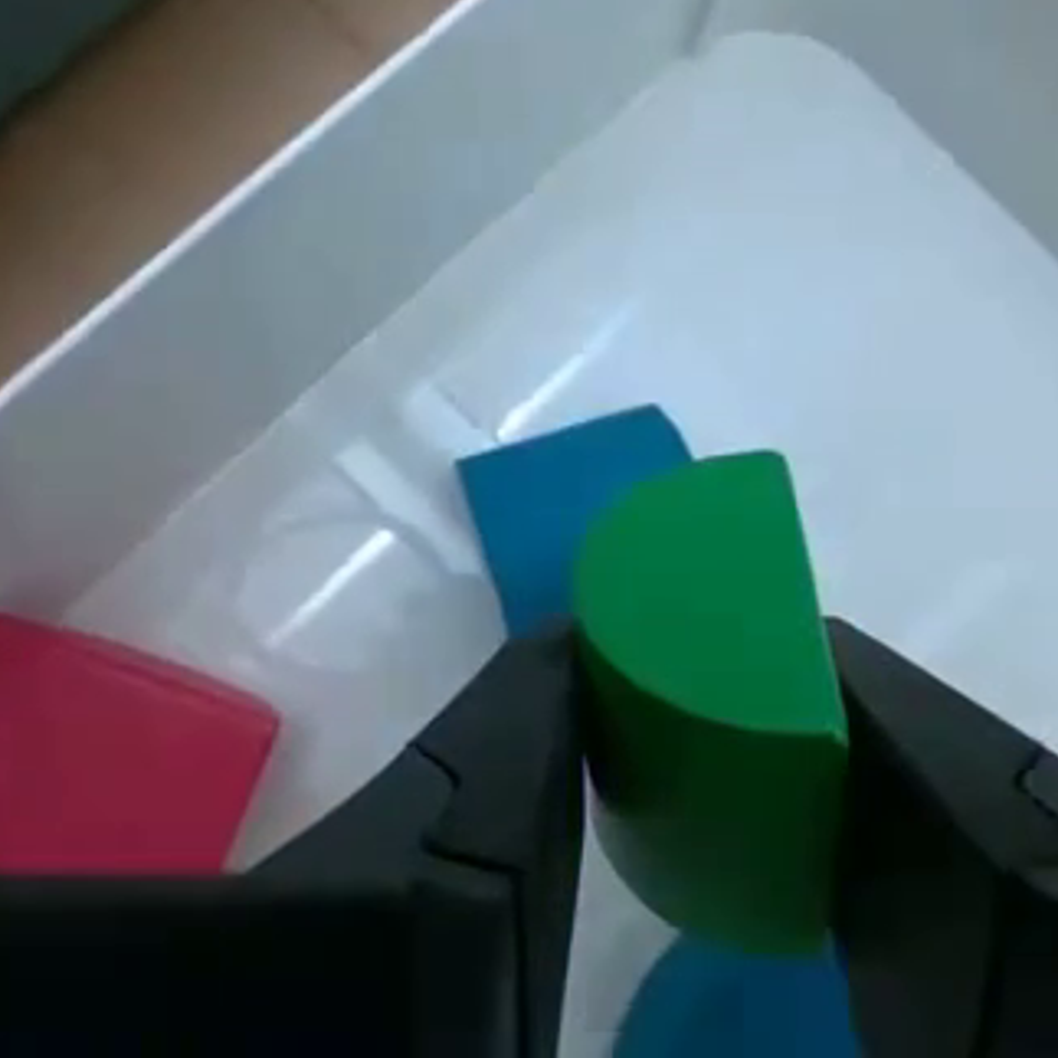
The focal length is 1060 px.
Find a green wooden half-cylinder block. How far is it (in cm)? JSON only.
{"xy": [702, 682], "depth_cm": 8.2}
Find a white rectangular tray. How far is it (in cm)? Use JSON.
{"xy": [981, 502], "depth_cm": 16.3}
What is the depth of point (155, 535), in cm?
14.8
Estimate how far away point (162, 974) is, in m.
0.036
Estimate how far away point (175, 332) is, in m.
0.116
